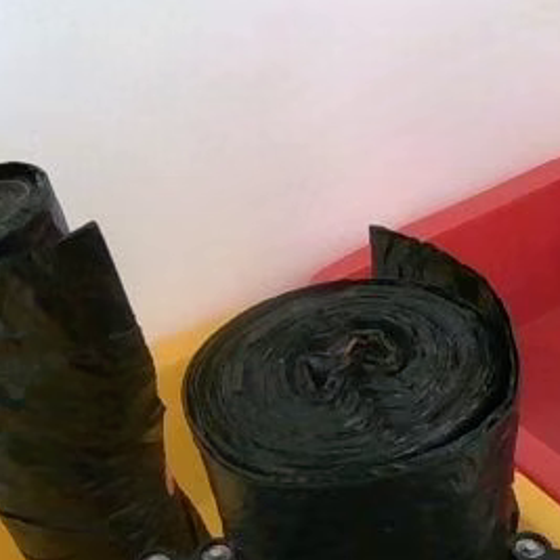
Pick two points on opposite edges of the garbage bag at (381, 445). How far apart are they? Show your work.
Physical size ≈ 4.6 cm
Endpoints: (202, 452), (514, 441)
Size in pixels = sqrt((514 - 202)^2 + (452 - 441)^2) = 312 px
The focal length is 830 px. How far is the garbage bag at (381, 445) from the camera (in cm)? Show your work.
Depth = focal length * physical size / size in pixels = 830 * 4.6 / 312 = 12.2 cm
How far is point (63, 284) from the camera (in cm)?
17.1
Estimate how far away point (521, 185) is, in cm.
36.1
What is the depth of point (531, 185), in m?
0.36
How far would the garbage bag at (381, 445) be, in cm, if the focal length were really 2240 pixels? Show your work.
Depth = focal length * physical size / size in pixels = 2240 * 4.6 / 312 = 33.0 cm
